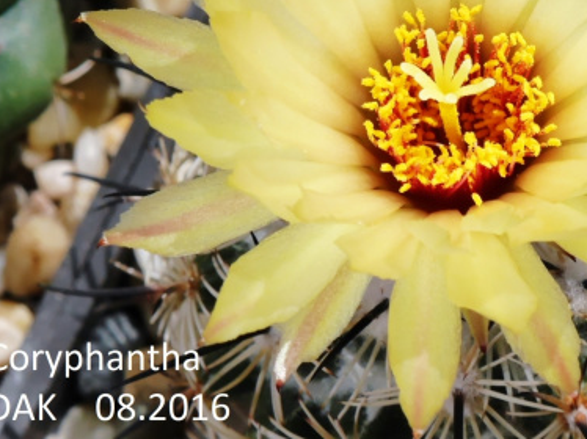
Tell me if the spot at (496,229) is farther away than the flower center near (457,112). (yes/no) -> no
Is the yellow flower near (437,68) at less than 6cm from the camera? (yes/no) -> no
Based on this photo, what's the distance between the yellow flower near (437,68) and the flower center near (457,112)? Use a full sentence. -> Measured point to point, the yellow flower near (437,68) and the flower center near (457,112) are 0.7cm apart.
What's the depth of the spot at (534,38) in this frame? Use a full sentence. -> The distance from the camera to the spot at (534,38) is 14.5cm.
